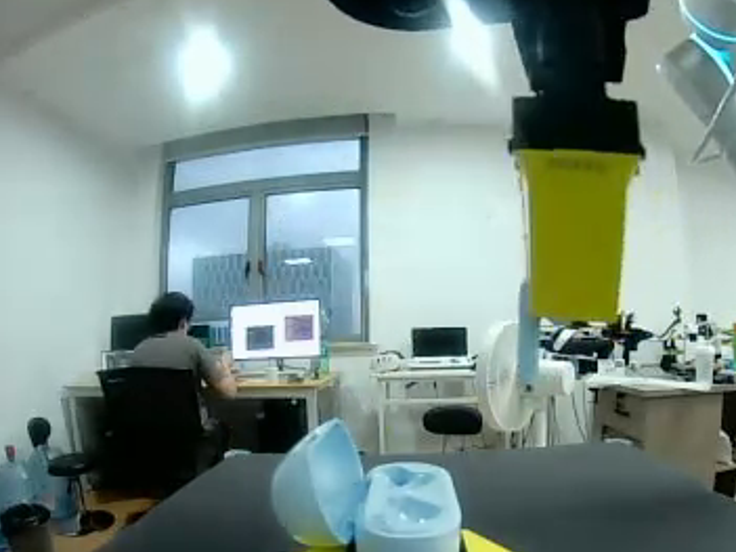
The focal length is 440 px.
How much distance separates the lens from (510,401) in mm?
1157

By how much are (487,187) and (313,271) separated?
1.323 metres

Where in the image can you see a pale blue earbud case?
(399, 536)

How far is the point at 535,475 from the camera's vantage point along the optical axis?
0.509 meters

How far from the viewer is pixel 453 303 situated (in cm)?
280.6

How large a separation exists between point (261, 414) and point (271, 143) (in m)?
1.991

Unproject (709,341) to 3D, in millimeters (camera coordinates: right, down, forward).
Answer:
(1749, 242, 1761)

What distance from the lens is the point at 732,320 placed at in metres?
2.354

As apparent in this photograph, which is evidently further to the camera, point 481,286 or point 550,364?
point 481,286

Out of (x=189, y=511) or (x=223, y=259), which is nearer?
(x=189, y=511)

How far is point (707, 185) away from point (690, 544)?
332.2cm

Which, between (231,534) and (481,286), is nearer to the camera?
(231,534)

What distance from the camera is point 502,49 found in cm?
218.5

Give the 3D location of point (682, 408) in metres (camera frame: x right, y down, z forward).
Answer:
(1.089, 0.407, 1.195)

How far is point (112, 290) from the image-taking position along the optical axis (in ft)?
9.036

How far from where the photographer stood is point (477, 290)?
9.189 feet

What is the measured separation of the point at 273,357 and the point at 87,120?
2.148m

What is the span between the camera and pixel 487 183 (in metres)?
2.912
